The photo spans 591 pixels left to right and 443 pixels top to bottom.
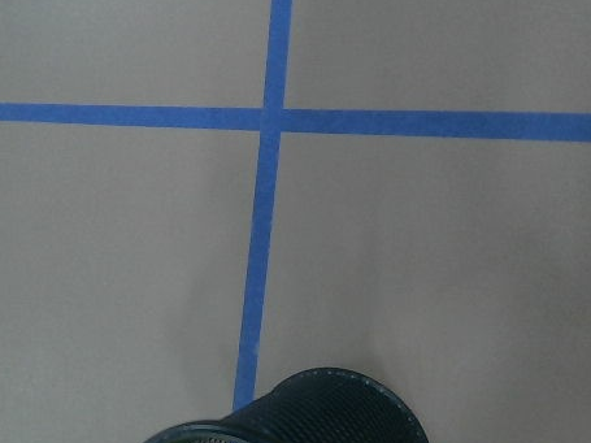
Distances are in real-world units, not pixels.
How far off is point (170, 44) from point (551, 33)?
0.167 m

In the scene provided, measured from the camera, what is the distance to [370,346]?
0.815 ft

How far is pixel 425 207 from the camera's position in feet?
0.790

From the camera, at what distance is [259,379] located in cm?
26.9

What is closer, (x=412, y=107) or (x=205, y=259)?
(x=412, y=107)

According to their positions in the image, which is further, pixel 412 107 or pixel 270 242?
pixel 270 242

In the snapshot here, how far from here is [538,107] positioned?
0.742 feet

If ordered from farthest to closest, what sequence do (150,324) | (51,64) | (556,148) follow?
(51,64) > (150,324) > (556,148)

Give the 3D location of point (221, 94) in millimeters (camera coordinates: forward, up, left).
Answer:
(279, 59, 34)

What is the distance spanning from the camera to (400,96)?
24.6 cm

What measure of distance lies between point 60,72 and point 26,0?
49 millimetres

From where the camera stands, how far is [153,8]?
11.63 inches

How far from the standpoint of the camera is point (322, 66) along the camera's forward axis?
0.850ft

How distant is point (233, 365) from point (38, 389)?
0.127 meters

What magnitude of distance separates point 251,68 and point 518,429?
7.32 inches

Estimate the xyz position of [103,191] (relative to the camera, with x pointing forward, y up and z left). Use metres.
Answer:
(0.306, 0.016, 0.100)

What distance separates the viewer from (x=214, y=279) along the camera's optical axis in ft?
0.915

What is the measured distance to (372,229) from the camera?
0.249m

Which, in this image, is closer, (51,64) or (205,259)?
(205,259)

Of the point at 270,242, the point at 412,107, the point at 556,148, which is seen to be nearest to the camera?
the point at 556,148

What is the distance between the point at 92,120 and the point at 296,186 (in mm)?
122

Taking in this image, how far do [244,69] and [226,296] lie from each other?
10.4cm

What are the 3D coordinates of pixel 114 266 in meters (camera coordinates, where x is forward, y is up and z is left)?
(0.302, -0.023, 0.093)
